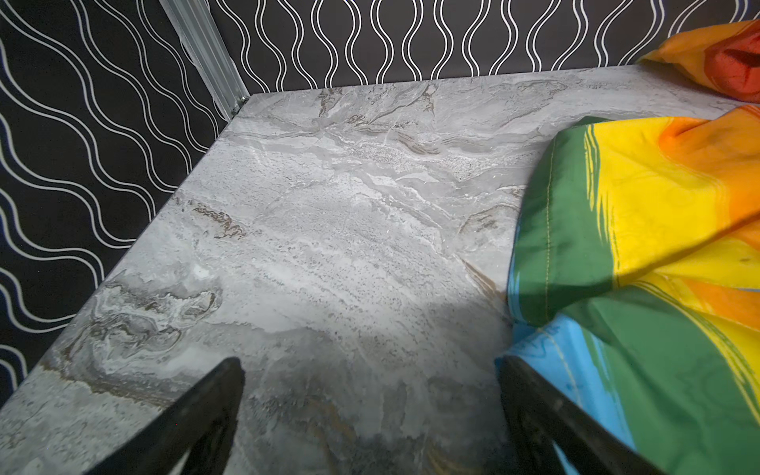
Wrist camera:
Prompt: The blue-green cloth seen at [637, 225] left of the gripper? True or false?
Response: false

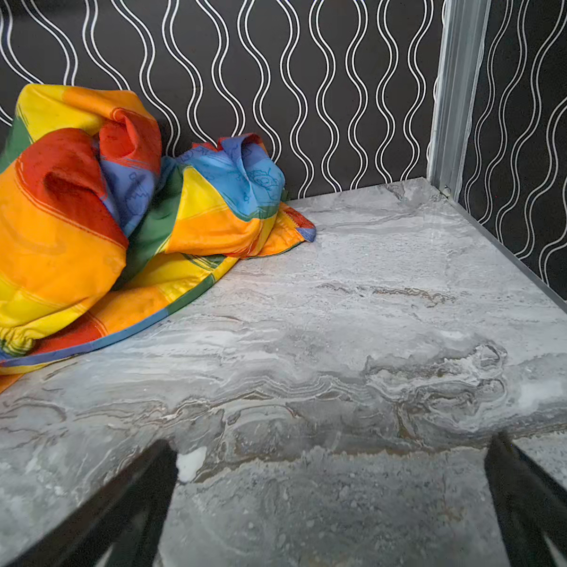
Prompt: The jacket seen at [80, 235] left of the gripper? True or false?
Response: true

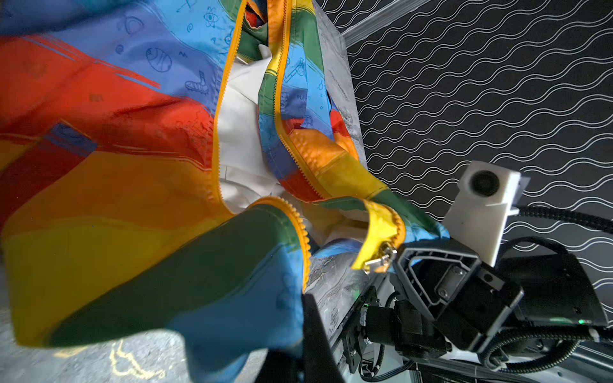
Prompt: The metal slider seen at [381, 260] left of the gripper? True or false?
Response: false

